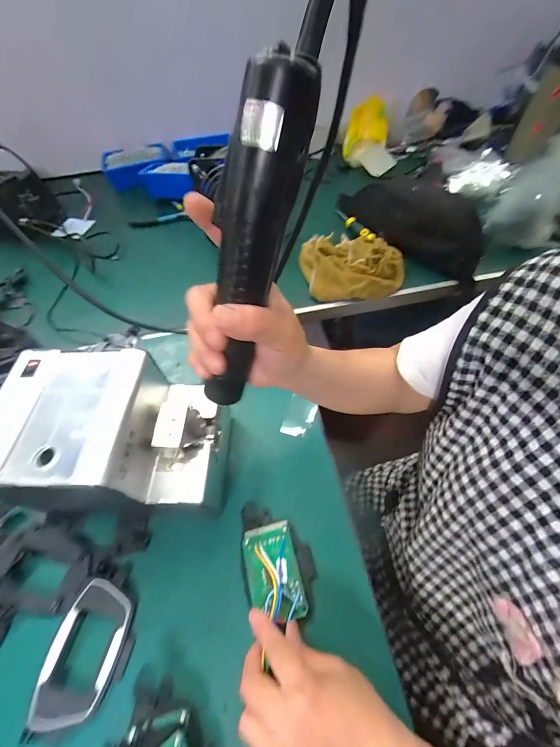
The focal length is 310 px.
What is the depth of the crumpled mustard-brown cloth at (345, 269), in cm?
51.3
